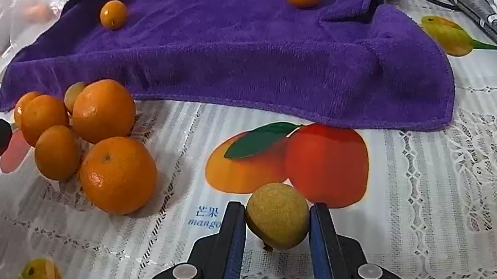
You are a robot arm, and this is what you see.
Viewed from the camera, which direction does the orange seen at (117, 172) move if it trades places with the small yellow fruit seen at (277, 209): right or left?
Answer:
Right.
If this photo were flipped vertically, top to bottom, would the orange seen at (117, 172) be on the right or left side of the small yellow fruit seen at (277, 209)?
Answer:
Left.
